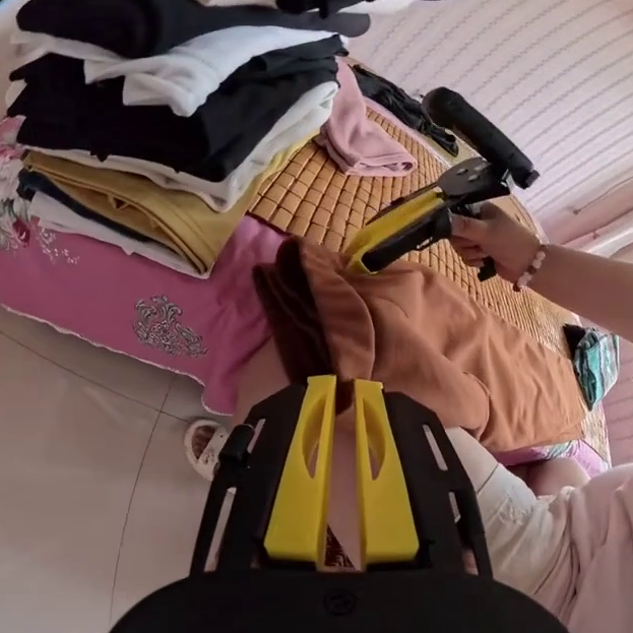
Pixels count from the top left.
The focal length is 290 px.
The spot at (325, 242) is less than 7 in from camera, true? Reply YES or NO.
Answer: NO
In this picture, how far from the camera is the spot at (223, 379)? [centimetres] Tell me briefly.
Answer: Along the camera's viewing axis, the spot at (223, 379) is 42.0 cm out.
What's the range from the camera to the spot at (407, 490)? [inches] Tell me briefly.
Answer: From the viewpoint of this photo, the spot at (407, 490) is 2.6 in away.
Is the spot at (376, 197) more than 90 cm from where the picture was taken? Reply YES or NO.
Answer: NO
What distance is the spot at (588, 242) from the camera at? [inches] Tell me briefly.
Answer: The z-distance from the camera to the spot at (588, 242) is 67.4 in.
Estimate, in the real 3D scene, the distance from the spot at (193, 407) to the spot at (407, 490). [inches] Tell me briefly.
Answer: Going straight from the spot at (193, 407) to the spot at (407, 490) covers 29.7 in.
